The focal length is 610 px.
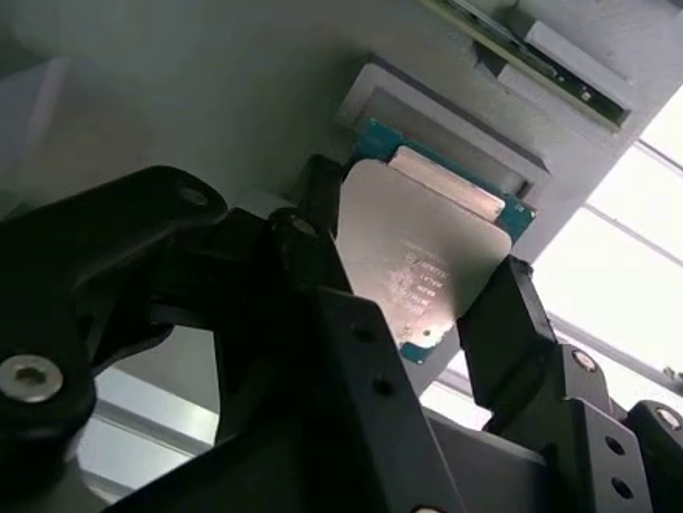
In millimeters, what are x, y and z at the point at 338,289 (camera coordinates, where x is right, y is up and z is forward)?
(0, -5, 99)

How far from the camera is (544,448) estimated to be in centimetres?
9.7

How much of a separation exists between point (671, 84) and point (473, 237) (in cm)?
7.0

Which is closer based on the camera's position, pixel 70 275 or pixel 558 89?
pixel 70 275

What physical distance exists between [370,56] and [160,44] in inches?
2.15

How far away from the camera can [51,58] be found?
0.536ft

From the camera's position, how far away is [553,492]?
8.5cm

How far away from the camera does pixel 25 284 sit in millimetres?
75

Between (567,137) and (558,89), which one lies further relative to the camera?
(567,137)

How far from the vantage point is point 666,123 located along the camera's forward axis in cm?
17.0

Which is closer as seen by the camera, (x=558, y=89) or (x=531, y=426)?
(x=531, y=426)

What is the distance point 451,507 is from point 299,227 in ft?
0.200

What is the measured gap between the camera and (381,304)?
0.150 meters

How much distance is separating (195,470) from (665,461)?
7.9cm

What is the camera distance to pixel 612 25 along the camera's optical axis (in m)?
0.151

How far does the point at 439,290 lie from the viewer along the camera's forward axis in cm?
14.9

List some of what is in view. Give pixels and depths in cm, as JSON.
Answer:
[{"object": "cpu", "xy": [420, 262], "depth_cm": 14.5}]

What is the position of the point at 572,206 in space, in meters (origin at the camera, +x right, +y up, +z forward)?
(0.067, 0.014, 0.175)
